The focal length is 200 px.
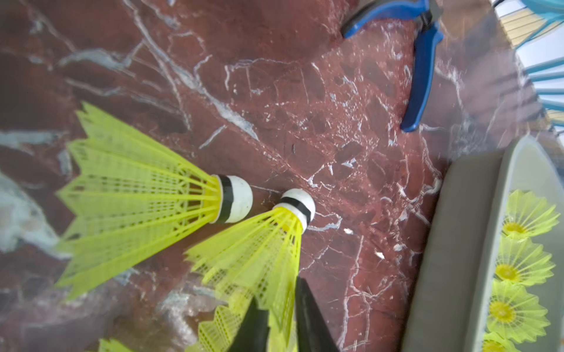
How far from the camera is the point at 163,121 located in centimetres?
11.3

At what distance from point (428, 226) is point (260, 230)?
8.83 inches

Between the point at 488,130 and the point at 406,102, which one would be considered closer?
the point at 406,102

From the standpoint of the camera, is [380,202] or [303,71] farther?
[380,202]

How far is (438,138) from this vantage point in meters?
0.242

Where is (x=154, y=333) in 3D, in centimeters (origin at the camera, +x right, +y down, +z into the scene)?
(-7.2, 8.4, 11.1)

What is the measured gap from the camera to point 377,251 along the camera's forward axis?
7.59 inches

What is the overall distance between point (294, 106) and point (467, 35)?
1.013ft

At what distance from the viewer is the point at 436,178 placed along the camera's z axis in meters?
0.240

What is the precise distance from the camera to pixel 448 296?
0.179 m

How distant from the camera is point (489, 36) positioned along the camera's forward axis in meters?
0.308

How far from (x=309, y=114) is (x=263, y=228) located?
9.4 cm

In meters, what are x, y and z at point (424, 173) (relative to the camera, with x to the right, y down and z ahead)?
(0.165, -0.002, 0.228)

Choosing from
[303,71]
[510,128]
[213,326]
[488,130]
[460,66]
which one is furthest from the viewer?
[510,128]

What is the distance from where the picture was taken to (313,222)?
160 mm

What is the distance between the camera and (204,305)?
0.123 metres

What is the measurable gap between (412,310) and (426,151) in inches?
6.42
